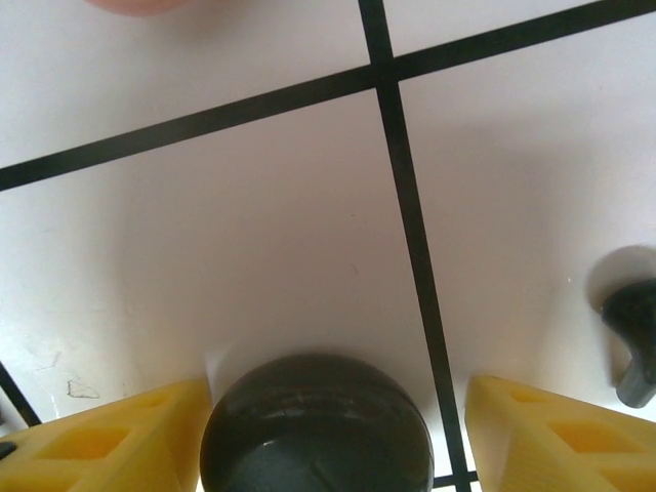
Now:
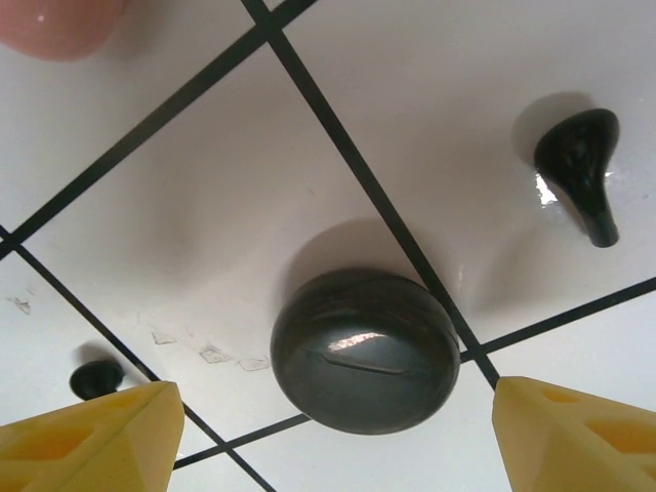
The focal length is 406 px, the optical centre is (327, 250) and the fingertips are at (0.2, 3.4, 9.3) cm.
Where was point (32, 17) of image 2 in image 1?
out of view
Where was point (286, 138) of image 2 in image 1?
[351, 205]
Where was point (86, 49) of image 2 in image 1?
[148, 9]
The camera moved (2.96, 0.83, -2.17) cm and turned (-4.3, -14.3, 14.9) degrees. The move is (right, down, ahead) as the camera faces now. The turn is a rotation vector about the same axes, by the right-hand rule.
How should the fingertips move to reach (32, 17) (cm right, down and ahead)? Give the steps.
Match in image 1: out of view, so can't triangulate
Depth by eye ≈ 7.3 cm
Right of the camera = (x − centre x) × depth / focal length = (32 − 327) × 7.3 / 406 = -5.3 cm
Down from the camera = (y − centre y) × depth / focal length = (17 − 250) × 7.3 / 406 = -4.2 cm
From the fingertips = (right, down, depth) − fingertips = (-5.3, -4.2, 7.3) − (0.2, 3.4, 9.3) = (-5.5, -7.6, -2.0) cm
Would the fingertips close on that exact spot? no
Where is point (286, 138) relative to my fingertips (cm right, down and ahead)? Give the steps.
Match in image 1: (351, 205)
Lens distortion: small
Corrected for the turn = (351, 205) rotated by (4.3, 14.3, -14.9) degrees = (439, 153)
Parallax in x = 439 − 286 = 153 px
Pixels from centre = 439 − 327 = 112 px
Depth = (focal length × move right − pixels from centre × move ahead) / parallax = (406 × 2.96 − 112 × (-2.17)) / 153 = (1201.76 − (-243.04)) / 153 = 1444.8 / 153 = 9.4 cm
Right of the camera = (x − centre x) × depth / focal length = (286 − 327) × 9.4 / 406 = -0.9 cm
Down from the camera = (y − centre y) × depth / focal length = (138 − 250) × 9.4 / 406 = -2.6 cm
From the fingertips = (right, down, depth) − fingertips = (-0.9, -2.6, 9.4) − (0.2, 3.4, 9.3) = (-1.1, -6.0, 0.1) cm
Would the fingertips close on that exact spot? no
